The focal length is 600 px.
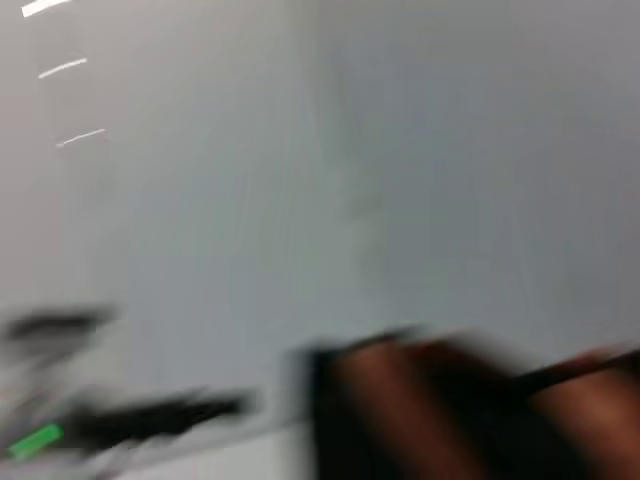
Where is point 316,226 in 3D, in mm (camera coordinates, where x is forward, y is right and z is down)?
(812, -14, -20)

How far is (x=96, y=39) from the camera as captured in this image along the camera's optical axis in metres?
0.764

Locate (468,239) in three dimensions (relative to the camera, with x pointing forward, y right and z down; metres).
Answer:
(0.755, 0.176, -0.002)

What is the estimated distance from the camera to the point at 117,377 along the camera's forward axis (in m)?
0.856

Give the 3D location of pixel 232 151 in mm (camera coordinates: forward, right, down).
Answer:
(797, -124, -118)

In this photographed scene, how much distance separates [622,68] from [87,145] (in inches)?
24.91

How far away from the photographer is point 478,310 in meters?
0.766

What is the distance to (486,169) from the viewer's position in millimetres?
727

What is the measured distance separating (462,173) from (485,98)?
0.301ft

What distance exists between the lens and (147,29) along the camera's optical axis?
2.505ft

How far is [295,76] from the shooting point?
776mm

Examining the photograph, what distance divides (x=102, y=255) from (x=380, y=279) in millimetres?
376

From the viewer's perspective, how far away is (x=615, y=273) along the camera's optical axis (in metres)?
0.654

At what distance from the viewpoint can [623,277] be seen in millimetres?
648

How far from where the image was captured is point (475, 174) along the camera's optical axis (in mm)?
735

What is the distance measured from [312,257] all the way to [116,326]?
0.288 metres

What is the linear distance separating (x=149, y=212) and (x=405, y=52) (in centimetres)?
39.2

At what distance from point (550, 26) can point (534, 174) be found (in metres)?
0.159
